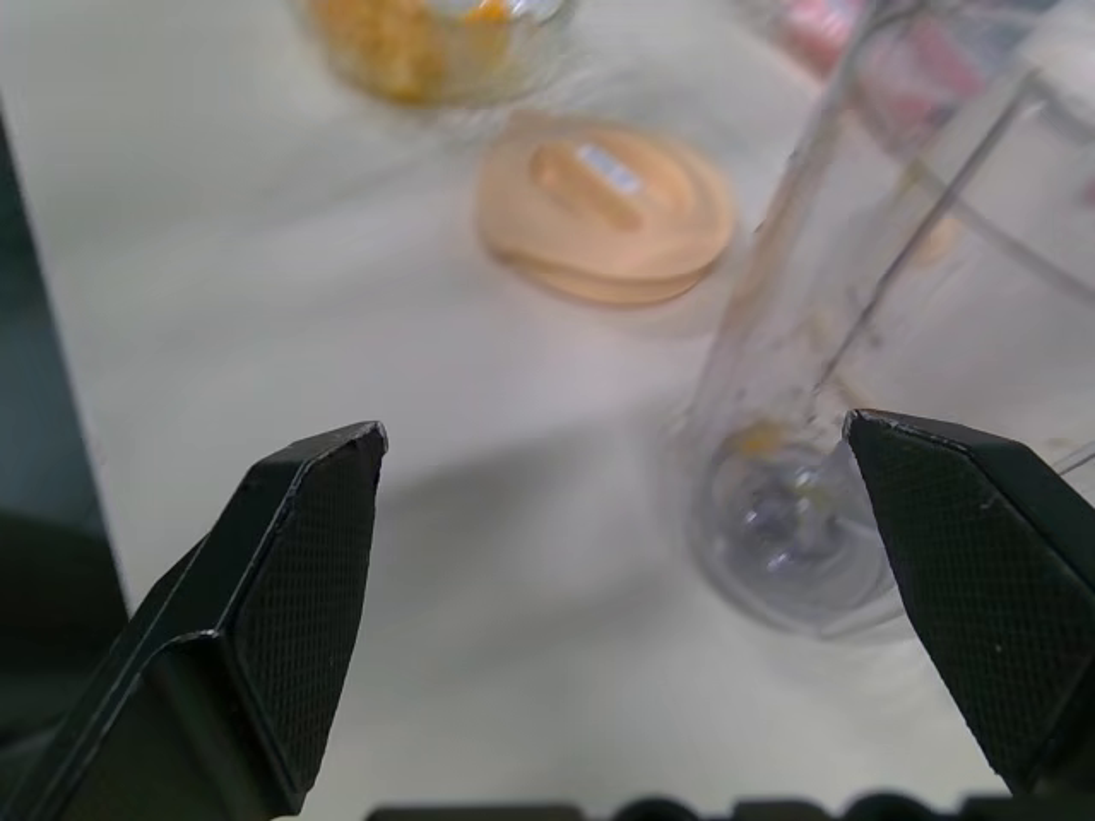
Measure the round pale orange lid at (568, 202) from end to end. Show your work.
Physical size ≈ 12.3 cm
Opposite edges: (481, 177), (726, 247)
Size in the image = √((726 − 481)² + (247 − 177)²) = 255 px
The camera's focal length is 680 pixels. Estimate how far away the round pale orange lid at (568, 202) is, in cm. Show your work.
Depth = focal length × physical size ÷ size in the image = 680 × 12.3 ÷ 255 = 32.8 cm
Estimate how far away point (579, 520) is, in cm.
23.4
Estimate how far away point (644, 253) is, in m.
0.306
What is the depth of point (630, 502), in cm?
24.3
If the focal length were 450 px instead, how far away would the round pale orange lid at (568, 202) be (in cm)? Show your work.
Depth = focal length × physical size ÷ size in the image = 450 × 12.3 ÷ 255 = 21.7 cm
